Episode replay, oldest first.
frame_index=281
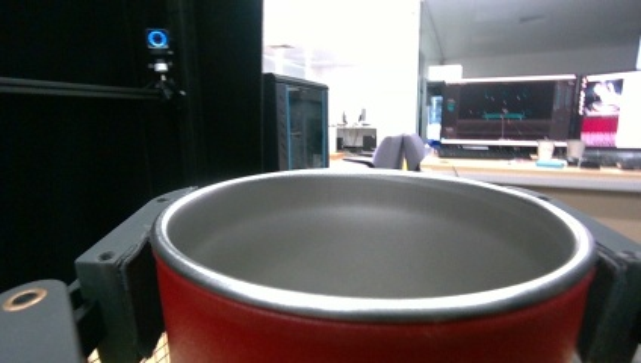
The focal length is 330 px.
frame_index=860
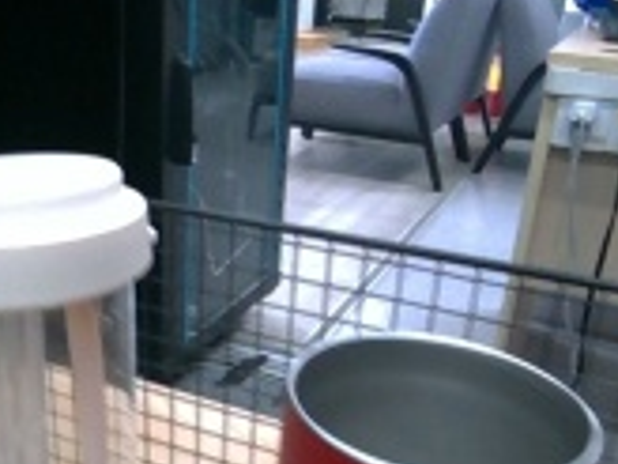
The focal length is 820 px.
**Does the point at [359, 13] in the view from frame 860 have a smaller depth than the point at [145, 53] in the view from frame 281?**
No.

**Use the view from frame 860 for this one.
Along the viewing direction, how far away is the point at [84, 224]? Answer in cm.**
Roughly 23 cm.

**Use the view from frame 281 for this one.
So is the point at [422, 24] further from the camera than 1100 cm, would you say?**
No.

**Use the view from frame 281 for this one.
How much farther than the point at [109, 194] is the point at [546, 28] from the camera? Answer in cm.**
Roughly 260 cm.

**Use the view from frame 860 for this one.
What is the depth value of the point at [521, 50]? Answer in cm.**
Roughly 342 cm.

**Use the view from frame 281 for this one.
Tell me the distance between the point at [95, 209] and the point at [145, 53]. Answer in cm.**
Roughly 63 cm.

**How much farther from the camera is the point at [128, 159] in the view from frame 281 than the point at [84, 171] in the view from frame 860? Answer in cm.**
101 cm.

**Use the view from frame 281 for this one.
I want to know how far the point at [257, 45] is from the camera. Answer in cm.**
Roughly 131 cm.

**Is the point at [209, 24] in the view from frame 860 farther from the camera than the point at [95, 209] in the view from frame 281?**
Yes.

